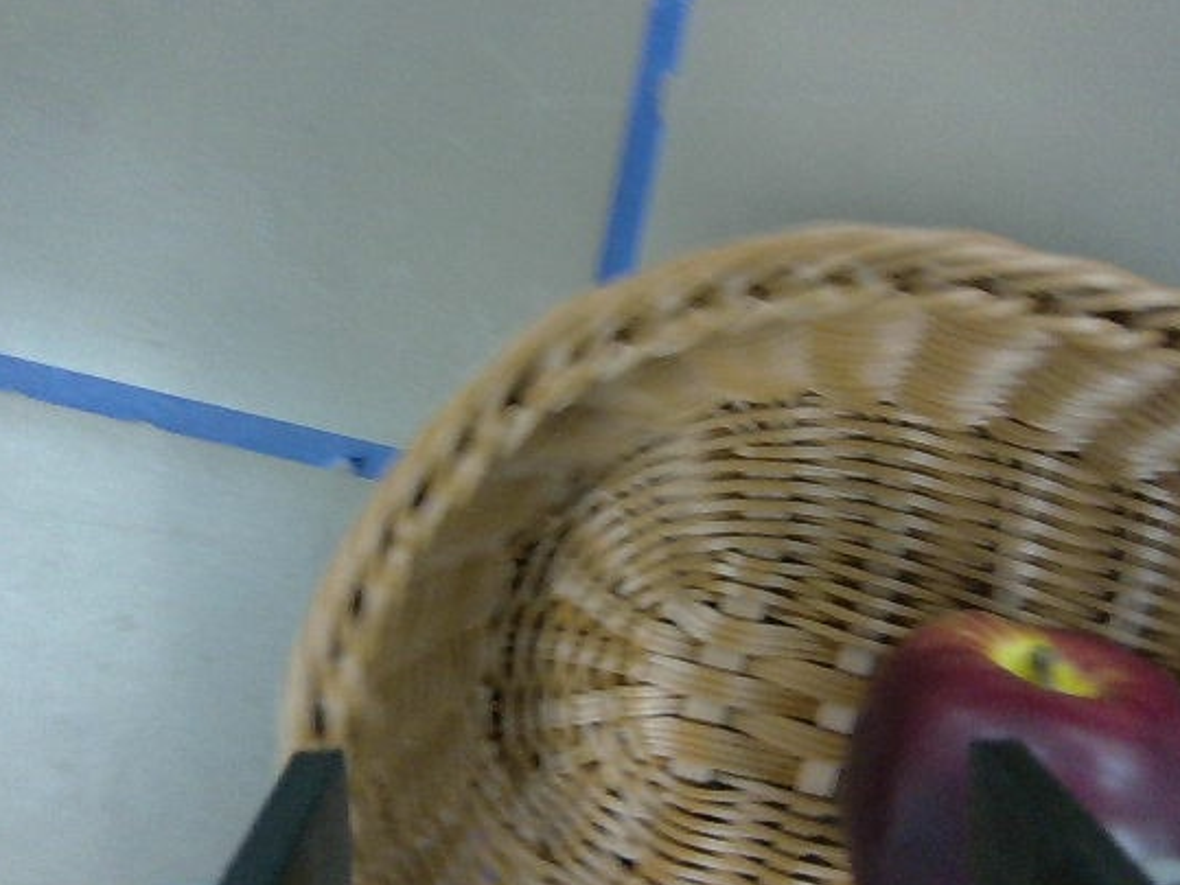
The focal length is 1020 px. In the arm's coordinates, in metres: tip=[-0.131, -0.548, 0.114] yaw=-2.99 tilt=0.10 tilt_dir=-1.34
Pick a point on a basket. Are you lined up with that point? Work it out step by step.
Basket: at (598, 629)
Going straight down, the gripper lands at: (627, 625)
Error right in the image ≈ -0.007 m
Error up in the image ≈ -0.001 m
Image right, in the arm's axes = (cos(yaw), sin(yaw)) = (cos(-2.99), sin(-2.99)) = (-0.989, -0.151)
Image up, in the arm's axes = (-sin(yaw), cos(yaw)) = (0.151, -0.989)
Move = error right · image right + error up · image up = -0.007 · (-0.989, -0.151) + (-0.001) · (0.151, -0.989) = (0.007, 0.002) m
Target = tip + move = (-0.131, -0.548) + (0.007, 0.002) = (-0.124, -0.546) m
Distance to move = √(0.007² + 0.002²) = 0.007 m
Lined up (within 0.02 m)? 0.007 < 0.02, so yes
